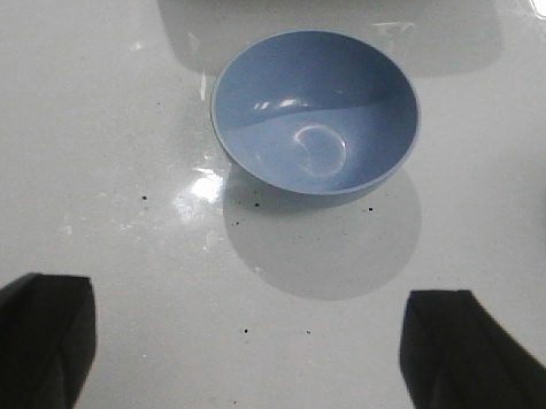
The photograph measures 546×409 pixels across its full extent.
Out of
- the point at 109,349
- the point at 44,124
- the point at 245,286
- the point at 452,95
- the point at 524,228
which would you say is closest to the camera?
the point at 109,349

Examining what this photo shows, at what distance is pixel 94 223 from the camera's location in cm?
37.7

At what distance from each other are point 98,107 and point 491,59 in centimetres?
31.5

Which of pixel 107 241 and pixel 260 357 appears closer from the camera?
pixel 260 357

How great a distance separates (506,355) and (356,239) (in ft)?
0.95

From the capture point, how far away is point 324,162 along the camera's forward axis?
403mm

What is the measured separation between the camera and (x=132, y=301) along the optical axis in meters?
0.35

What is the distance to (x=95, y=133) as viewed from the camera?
0.41 meters

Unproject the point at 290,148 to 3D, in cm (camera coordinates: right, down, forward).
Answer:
(1.2, -4.0, 40.7)

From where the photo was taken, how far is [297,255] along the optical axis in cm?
37.1

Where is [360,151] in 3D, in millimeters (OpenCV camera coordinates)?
(62, -38, 400)

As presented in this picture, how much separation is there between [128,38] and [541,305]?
0.36m

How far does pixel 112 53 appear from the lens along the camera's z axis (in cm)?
45.2

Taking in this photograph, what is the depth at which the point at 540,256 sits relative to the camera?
1.236 ft

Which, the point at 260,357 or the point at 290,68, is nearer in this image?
the point at 260,357

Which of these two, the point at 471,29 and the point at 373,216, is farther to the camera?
the point at 471,29

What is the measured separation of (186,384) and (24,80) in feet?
0.88

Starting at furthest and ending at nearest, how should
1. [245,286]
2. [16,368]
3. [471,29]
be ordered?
1. [471,29]
2. [245,286]
3. [16,368]

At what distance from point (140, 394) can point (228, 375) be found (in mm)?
51

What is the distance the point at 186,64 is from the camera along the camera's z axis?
0.45 m

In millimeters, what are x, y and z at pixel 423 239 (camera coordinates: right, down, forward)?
(100, 23, 380)

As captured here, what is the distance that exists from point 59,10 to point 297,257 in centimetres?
29.9

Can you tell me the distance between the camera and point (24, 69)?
0.44m
